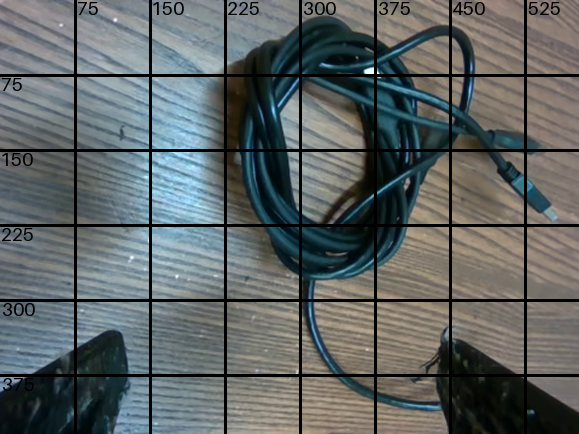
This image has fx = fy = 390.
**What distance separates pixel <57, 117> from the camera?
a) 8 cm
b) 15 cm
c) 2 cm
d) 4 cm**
b)

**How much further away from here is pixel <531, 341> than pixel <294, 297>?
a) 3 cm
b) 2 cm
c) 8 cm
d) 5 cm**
c)

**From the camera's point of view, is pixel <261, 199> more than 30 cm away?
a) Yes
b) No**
b)

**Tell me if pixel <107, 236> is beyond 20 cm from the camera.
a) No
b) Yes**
a)

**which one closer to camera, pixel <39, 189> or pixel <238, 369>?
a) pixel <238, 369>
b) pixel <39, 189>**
b)

